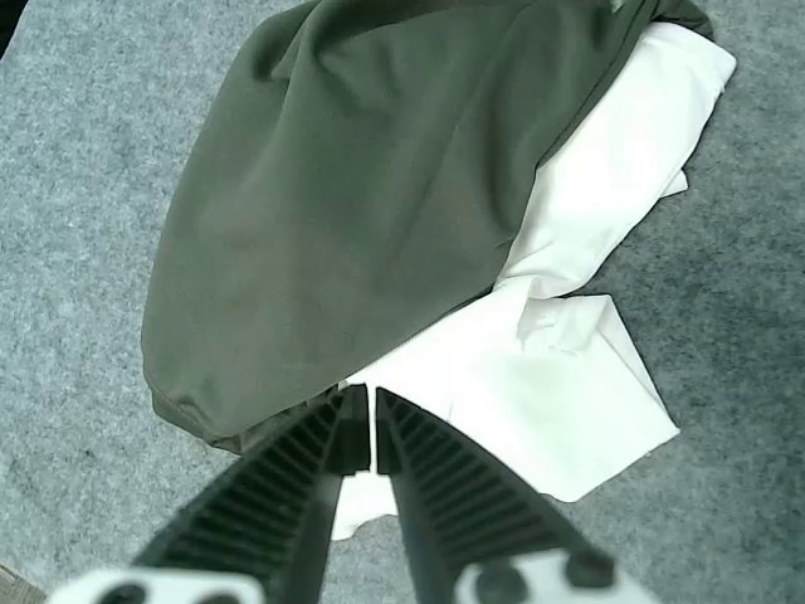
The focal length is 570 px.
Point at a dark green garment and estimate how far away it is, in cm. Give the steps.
Position in the image: (375, 137)
Edge pixels: (243, 49), (497, 271)
Apparent size = √((497 - 243)² + (271 - 49)²) = 337 px
Physical size ≈ 15.5 cm
Distance = focal length · physical size / apparent size = 570 · 15.5 / 337 = 26.2 cm
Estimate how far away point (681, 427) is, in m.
0.257
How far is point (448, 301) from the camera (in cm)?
23.8
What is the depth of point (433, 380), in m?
0.244
